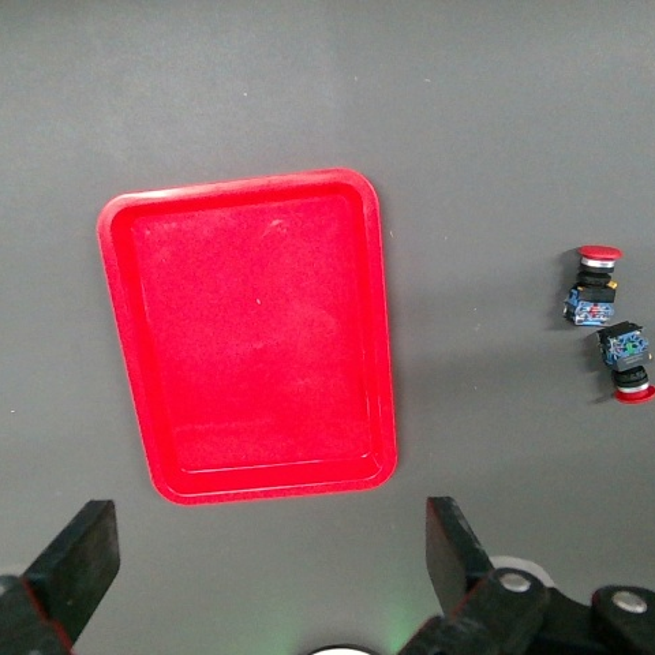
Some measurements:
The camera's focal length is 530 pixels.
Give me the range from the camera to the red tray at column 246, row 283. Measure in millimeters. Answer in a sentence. Seen from the camera, the red tray at column 246, row 283 lies at a depth of 531mm.
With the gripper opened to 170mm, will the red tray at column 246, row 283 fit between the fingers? No.
